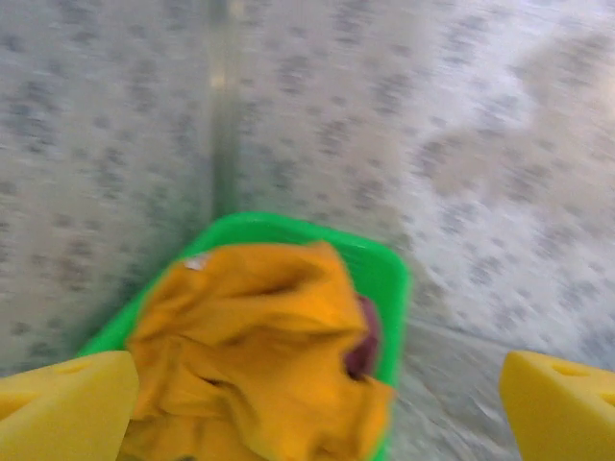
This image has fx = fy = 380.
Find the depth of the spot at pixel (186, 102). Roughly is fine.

42 centimeters

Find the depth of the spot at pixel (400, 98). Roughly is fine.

42 centimeters

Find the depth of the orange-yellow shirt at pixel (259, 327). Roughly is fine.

31 centimeters

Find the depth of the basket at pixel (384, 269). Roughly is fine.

49 centimeters

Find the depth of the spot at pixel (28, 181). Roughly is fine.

26 centimeters

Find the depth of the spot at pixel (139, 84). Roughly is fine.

34 centimeters

